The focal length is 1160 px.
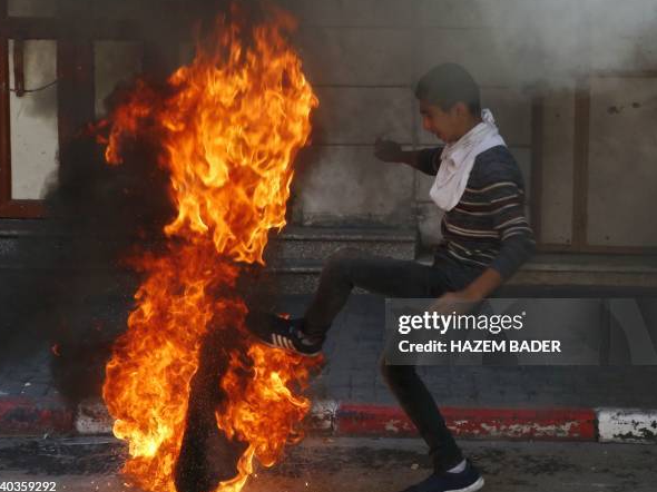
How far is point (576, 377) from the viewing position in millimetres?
7032

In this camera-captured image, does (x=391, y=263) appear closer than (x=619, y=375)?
Yes

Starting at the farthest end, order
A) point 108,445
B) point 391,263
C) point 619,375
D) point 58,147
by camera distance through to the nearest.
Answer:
1. point 58,147
2. point 619,375
3. point 108,445
4. point 391,263

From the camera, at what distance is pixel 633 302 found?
7949 millimetres

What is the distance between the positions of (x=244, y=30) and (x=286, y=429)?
265 cm

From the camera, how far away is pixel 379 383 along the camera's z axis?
683 centimetres

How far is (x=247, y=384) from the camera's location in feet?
16.1

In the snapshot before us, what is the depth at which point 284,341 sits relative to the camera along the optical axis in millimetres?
4788

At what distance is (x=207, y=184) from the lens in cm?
491

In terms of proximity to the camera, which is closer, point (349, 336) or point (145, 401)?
point (145, 401)

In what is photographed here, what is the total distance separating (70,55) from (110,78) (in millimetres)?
406

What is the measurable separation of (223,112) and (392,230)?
466 centimetres

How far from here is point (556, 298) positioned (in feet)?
28.6

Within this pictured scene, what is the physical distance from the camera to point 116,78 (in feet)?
32.2

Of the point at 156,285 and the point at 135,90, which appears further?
the point at 135,90

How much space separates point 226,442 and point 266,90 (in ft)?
5.18

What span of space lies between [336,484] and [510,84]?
483 cm

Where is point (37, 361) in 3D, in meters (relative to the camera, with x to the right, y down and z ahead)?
(-1.85, 0.73, 7.34)

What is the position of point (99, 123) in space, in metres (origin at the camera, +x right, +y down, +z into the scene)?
(-1.92, -1.03, 9.70)

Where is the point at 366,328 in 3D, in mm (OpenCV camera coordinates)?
(275, 594, 8290)

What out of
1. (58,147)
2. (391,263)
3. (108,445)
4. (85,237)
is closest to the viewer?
(391,263)

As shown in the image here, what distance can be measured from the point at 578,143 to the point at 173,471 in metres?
5.86

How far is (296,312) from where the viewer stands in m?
8.62
